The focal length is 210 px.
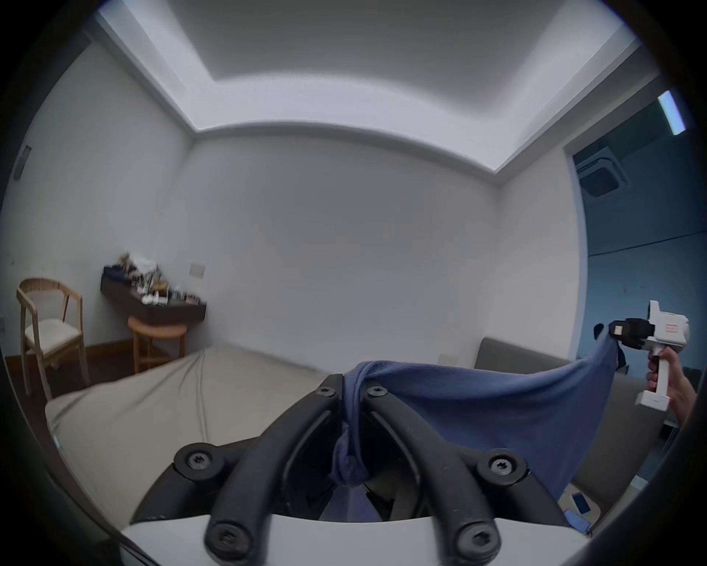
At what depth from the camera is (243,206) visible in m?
1.521

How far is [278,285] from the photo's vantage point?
1.492 metres

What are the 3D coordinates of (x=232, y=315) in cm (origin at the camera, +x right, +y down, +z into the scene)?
(-96.5, 25.0, 147.9)

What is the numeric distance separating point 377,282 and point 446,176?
1.117m

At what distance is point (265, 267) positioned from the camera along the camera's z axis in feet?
4.915

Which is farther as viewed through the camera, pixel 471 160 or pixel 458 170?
pixel 458 170

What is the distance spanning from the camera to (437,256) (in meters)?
1.511

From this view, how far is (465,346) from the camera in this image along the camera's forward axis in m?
1.475

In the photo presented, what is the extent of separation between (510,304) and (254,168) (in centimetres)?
234.7

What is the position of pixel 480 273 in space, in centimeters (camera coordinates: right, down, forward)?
(102.6, -8.6, 150.7)

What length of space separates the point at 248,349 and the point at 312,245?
3.126 feet

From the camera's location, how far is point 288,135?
1.545 meters

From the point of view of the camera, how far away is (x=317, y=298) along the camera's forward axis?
4.883 feet

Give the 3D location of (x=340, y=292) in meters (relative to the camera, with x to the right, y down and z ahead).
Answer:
(-0.094, 0.056, 1.492)

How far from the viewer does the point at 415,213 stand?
1.526 meters

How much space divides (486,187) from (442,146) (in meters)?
0.575

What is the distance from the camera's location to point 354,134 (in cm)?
145.8

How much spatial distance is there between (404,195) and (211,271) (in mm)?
1699

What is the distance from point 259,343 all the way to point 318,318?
51.1 centimetres
